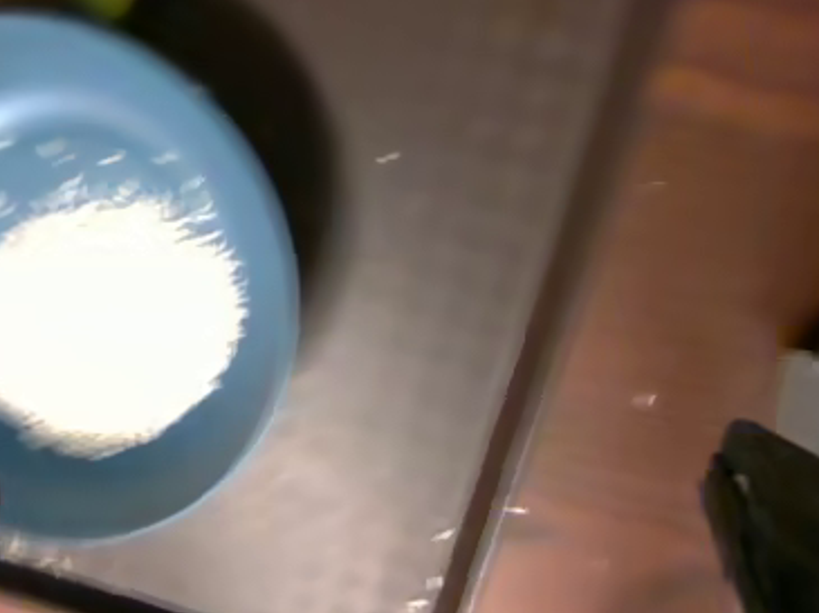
Along the tool axis, the bowl at 32,272 sits beyond the tool tip by 20.6 cm.
Relative to my fingers, the bowl at 32,272 is on my left.
